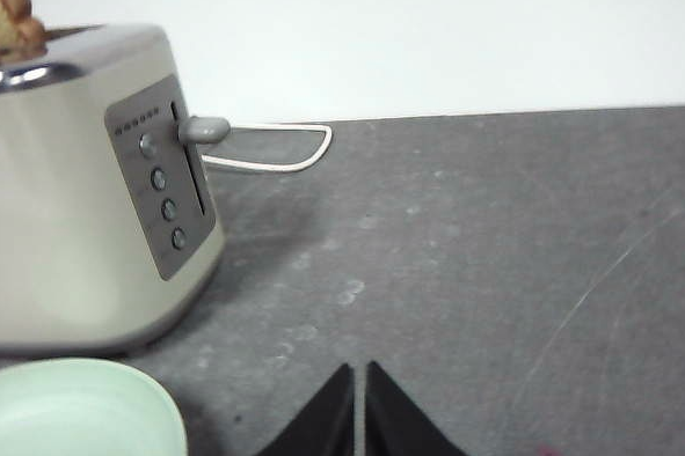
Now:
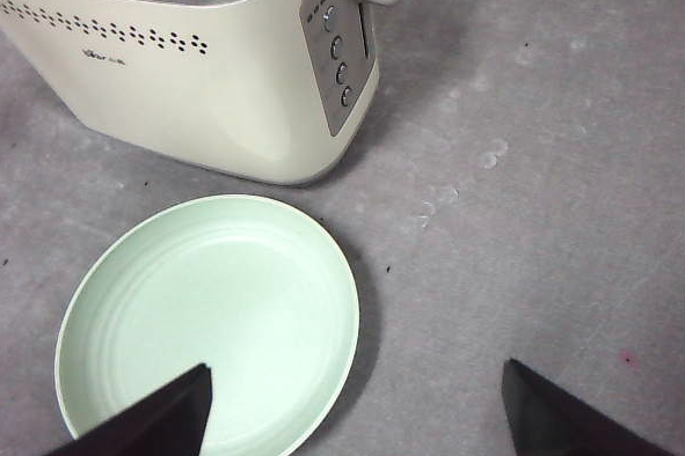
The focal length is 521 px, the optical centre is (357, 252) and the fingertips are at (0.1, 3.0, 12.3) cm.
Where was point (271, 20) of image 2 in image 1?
[72, 121]
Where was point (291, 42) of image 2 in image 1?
[97, 151]
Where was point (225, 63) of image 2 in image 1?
[21, 175]
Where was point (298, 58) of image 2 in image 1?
[107, 171]
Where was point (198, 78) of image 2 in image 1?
out of view
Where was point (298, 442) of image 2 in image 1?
out of view
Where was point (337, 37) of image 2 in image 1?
[158, 169]
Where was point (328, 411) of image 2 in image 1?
out of view
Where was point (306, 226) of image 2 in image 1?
[128, 380]
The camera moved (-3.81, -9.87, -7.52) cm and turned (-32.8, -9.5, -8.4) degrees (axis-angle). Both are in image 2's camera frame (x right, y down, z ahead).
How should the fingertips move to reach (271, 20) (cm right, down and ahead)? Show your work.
Same point in image 1: (72, 121)
Lens distortion: small
Without the rotation = (72, 121) rotated by (32.8, 9.5, 8.4) degrees = (139, -326)
Disparity in y = -326 - 20 = -346 px
Pixels from centre = -326 - 252 = -578 px
Depth = (focal length * move down - pixels from centre * move ahead) / disparity = (521 * (-9.87) - (-578) * (-7.52)) / (-346) = (-5142.27 - 4346.56) / (-346) = -9488.83 / (-346) = 27.4 cm
Right of the camera = (x - centre x) * depth / focal length = (271 - 357) * 27.4 / 521 = -4.5 cm
Down from the camera = (y - centre y) * depth / focal length = (20 - 252) * 27.4 / 521 = -12.2 cm
From the fingertips = (right, down, depth) - fingertips = (-4.5, -12.2, 27.4) - (0.1, 3.0, 12.3) = (-4.6, -15.2, 15.1) cm
Would closing now pinch that exact spot? no
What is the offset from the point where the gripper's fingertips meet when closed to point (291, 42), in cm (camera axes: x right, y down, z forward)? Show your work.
Same point in image 1: (97, 151)
Lens distortion: small
Without the rotation = (97, 151) rotated by (32.8, 9.5, 8.4) degrees = (174, -269)
Disparity in y = -269 - 42 = -311 px
Pixels from centre = -269 - 252 = -521 px
Depth = (focal length * move down - pixels from centre * move ahead) / disparity = (521 * (-9.87) - (-521) * (-7.52)) / (-311) = (-5142.27 - 3917.92) / (-311) = -9060.19 / (-311) = 29.1 cm
Right of the camera = (x - centre x) * depth / focal length = (291 - 357) * 29.1 / 521 = -3.7 cm
Down from the camera = (y - centre y) * depth / focal length = (42 - 252) * 29.1 / 521 = -11.7 cm
From the fingertips = (right, down, depth) - fingertips = (-3.7, -11.7, 29.1) - (0.1, 3.0, 12.3) = (-3.8, -14.7, 16.8) cm
Would closing now pinch that exact spot? no
